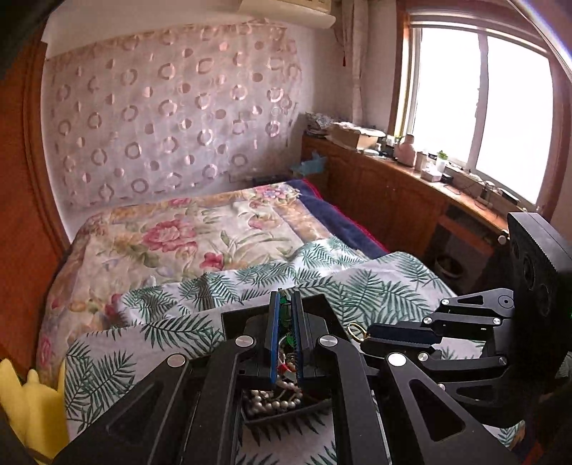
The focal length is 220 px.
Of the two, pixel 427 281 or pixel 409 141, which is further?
pixel 409 141

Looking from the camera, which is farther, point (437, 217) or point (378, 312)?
point (437, 217)

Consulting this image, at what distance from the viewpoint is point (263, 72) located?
148.2 cm

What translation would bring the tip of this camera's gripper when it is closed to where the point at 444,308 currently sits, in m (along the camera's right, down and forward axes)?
(0.132, 0.019, 0.012)

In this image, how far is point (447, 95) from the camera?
3.593 feet

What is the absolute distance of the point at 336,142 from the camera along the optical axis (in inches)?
66.98

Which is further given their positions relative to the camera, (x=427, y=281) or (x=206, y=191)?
(x=206, y=191)

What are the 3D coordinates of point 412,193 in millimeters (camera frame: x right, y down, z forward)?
(794, -313, 1199)

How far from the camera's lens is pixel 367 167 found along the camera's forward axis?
1465 mm

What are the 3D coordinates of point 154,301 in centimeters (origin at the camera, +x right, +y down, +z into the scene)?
(-39.1, 17.2, 55.4)

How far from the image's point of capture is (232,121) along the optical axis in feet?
5.39

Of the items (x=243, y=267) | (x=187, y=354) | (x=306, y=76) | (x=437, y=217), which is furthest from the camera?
(x=306, y=76)

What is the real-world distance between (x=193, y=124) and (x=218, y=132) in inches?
9.39

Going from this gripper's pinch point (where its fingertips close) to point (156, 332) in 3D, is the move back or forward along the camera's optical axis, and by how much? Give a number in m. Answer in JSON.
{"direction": "forward", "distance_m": 0.118}

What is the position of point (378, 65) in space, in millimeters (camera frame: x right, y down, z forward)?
(842, -1621, 1385)

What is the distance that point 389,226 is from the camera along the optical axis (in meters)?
1.43

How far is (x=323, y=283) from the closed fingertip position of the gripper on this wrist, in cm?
23.3

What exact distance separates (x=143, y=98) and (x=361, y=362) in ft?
6.44

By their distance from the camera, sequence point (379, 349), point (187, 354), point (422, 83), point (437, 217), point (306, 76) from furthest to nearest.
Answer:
1. point (306, 76)
2. point (422, 83)
3. point (437, 217)
4. point (187, 354)
5. point (379, 349)

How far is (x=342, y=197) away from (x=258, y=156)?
85.4 cm

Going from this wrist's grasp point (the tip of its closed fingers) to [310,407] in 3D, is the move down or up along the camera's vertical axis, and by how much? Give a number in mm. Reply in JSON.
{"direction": "down", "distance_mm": 107}

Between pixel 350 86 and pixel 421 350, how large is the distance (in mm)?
2204

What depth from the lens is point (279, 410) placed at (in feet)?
0.57

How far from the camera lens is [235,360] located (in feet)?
0.23

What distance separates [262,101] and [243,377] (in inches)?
80.64

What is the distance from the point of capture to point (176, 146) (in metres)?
1.54

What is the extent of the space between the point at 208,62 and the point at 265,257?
1652 millimetres
